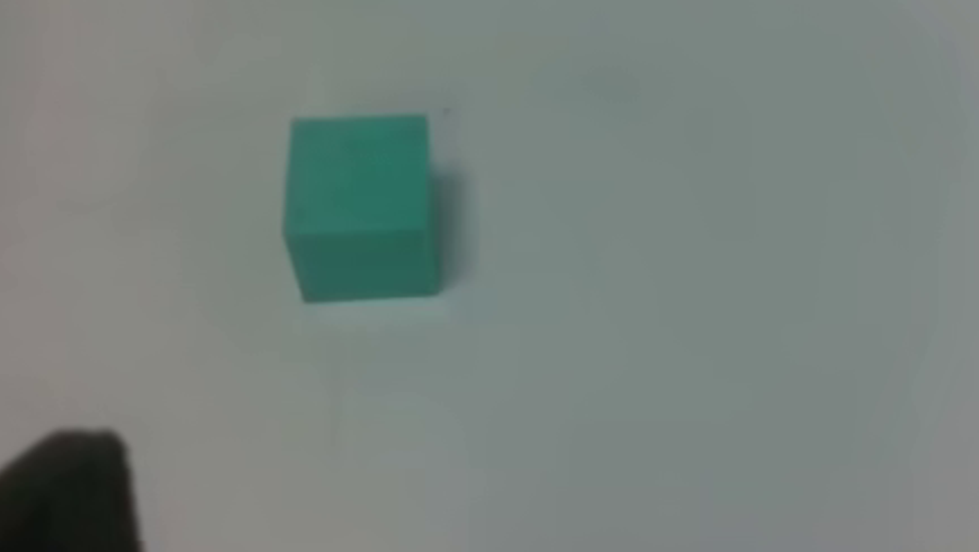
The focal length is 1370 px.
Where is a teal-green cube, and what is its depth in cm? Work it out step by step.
Position in the image: (361, 239)
Edges: (354, 117), (364, 299)
Span in pixels = √((364 − 354)² + (299 − 117)²) = 182 px
Physical span ≈ 5.4 cm
Depth = focal length × physical span ÷ span in pixels = 1370 × 5.4 ÷ 182 = 40.6 cm
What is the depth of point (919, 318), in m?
0.41
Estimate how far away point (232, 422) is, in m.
0.39
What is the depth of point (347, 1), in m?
0.49
